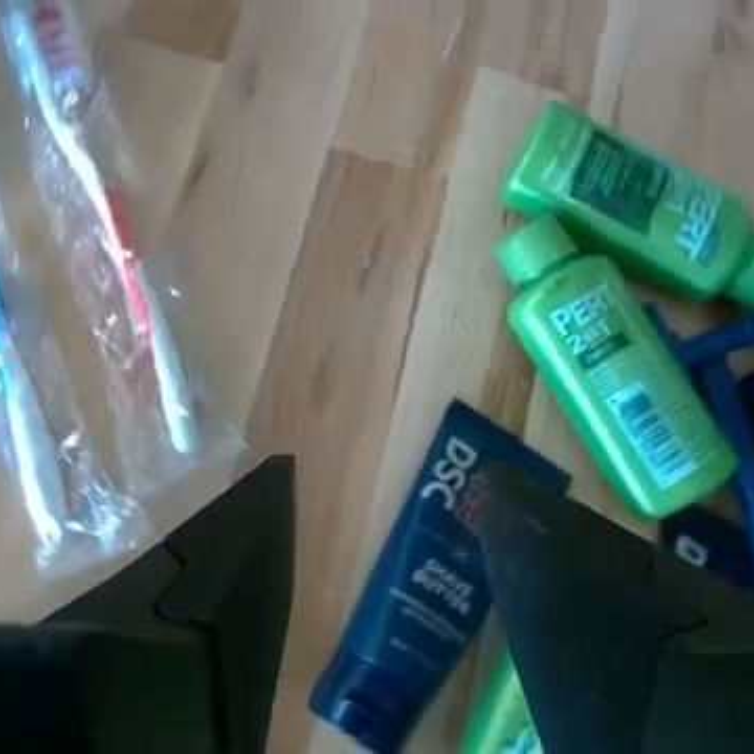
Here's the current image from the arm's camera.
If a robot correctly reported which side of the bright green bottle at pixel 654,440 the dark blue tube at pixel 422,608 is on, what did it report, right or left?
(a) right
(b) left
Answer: (b)
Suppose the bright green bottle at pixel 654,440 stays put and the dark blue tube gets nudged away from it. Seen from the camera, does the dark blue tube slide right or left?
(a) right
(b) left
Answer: (b)
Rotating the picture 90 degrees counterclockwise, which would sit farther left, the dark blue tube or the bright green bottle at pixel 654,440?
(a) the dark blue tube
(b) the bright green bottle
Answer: (b)
